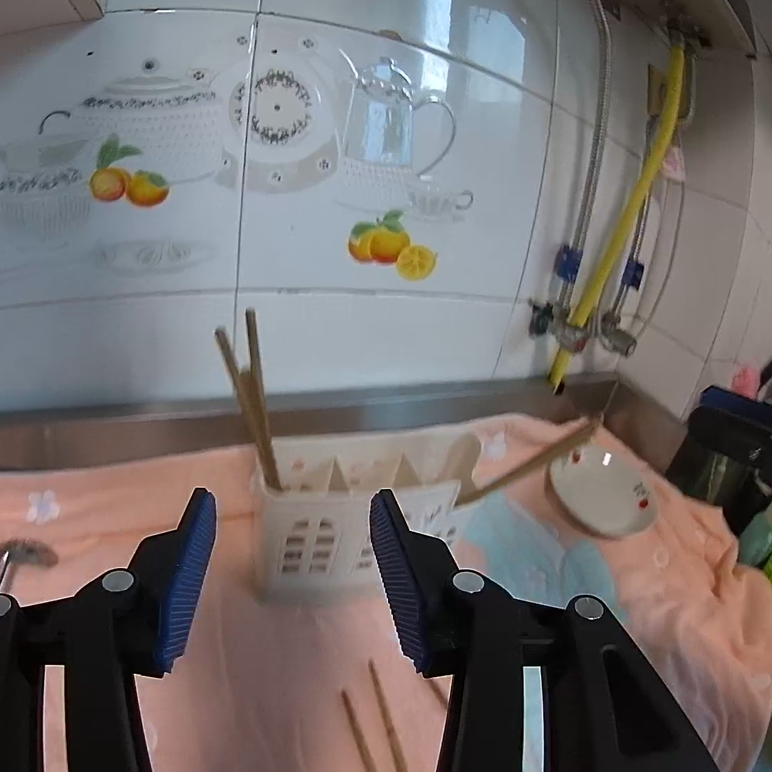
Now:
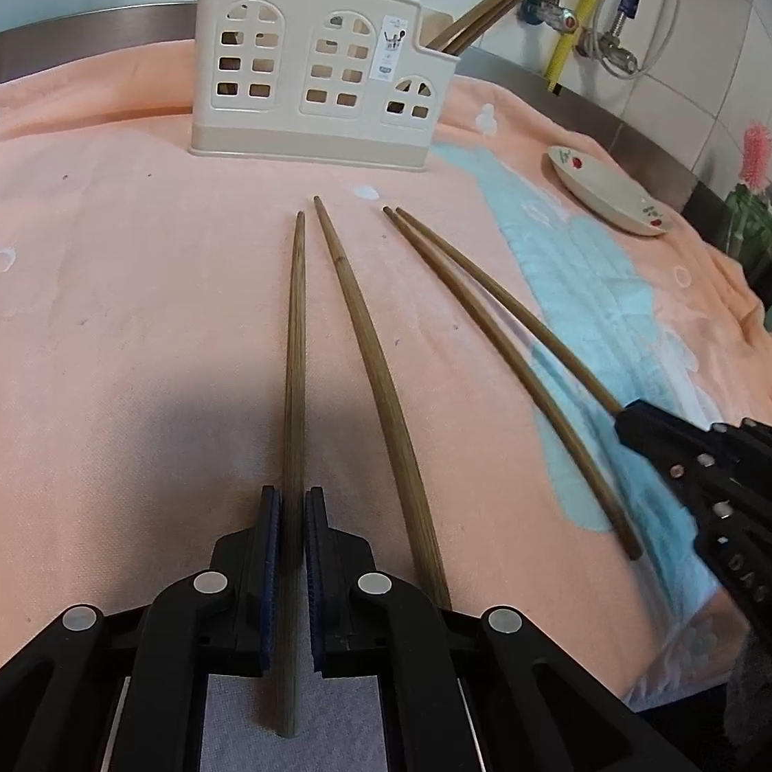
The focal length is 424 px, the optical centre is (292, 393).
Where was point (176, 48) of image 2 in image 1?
[222, 460]
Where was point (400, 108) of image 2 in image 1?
hidden
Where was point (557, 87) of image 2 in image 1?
[560, 388]
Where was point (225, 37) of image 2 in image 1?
[289, 540]
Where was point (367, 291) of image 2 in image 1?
[403, 749]
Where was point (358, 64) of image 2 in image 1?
hidden
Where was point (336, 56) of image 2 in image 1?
hidden
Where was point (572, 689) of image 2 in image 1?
on the gripper
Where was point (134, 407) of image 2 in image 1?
out of view
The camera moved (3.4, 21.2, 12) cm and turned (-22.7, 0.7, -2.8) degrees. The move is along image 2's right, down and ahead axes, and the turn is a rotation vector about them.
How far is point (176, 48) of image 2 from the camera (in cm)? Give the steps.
Match in image 1: (222, 460)
Lens distortion: too large to triangulate
Estimated depth ~ 27.7 cm
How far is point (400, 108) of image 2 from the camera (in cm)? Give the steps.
Match in image 1: hidden, so can't triangulate
Estimated depth ~ 25.4 cm
